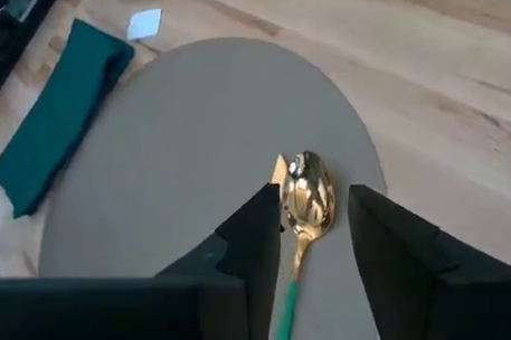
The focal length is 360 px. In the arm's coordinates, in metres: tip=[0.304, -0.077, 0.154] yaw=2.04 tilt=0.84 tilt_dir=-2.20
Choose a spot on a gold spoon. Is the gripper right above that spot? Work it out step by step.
Gold spoon: at (308, 200)
Where the gripper would land: (409, 243)
Offset right in the image: about -0.061 m
Offset up in the image: about 0.030 m
Image right, in the arm's axes = (cos(yaw), sin(yaw)) = (cos(2.04), sin(2.04)) = (-0.452, 0.892)
Image up, in the arm's axes = (-sin(yaw), cos(yaw)) = (-0.892, -0.452)
Move = offset right * image right + offset up * image up = -0.061 * (-0.452, 0.892) + 0.030 * (-0.892, -0.452) = (0.001, -0.068) m
New position = tip + move = (0.304, -0.077) + (0.001, -0.068) = (0.305, -0.145) m
Distance to move = sqrt(0.001^2 + (-0.068)^2) = 0.068 m
Lined up (within 0.02 m)? 0.068 >= 0.02, so no
